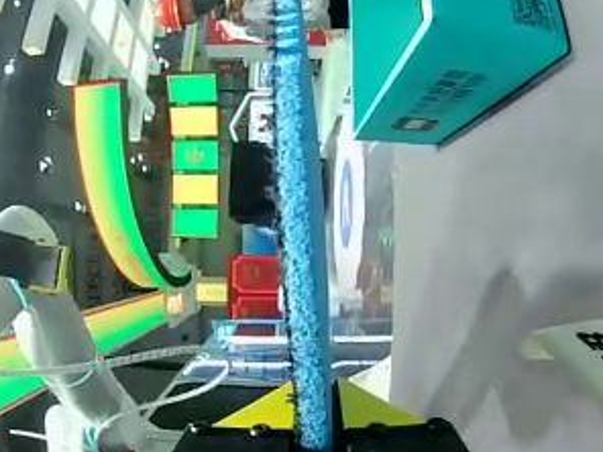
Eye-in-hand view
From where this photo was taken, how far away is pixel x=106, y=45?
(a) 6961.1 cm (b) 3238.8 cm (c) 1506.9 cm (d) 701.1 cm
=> d
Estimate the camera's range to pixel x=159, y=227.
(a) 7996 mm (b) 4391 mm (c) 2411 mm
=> a
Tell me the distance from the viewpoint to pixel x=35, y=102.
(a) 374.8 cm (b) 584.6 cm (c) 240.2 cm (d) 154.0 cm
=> b
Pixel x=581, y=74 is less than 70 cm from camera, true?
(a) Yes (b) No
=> a
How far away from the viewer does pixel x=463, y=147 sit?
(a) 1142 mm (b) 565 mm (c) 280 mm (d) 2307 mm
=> b
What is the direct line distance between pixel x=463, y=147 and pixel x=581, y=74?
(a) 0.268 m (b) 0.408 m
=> a
